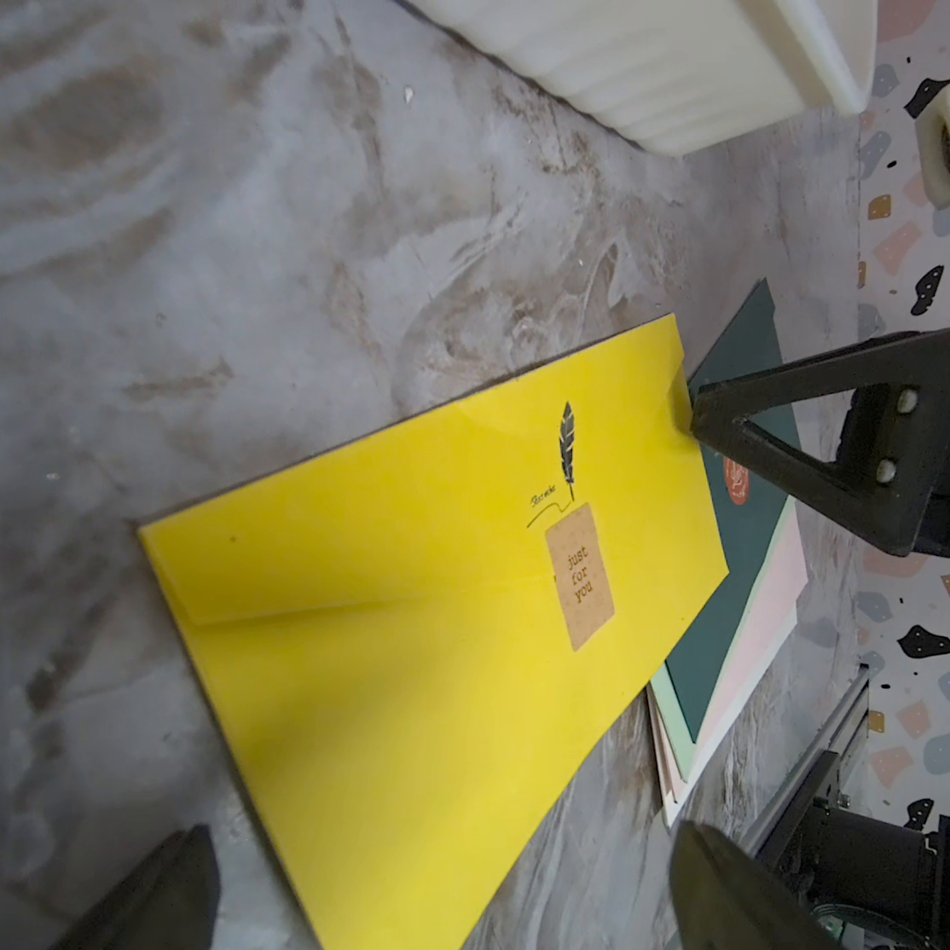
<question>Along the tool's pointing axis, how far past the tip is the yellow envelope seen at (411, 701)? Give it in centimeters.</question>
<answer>3.6 cm.</answer>
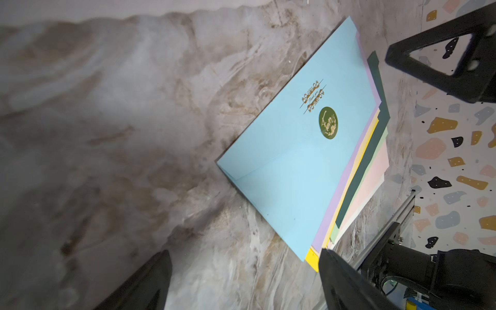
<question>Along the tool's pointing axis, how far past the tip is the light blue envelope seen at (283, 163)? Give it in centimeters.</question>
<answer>6.9 cm.</answer>
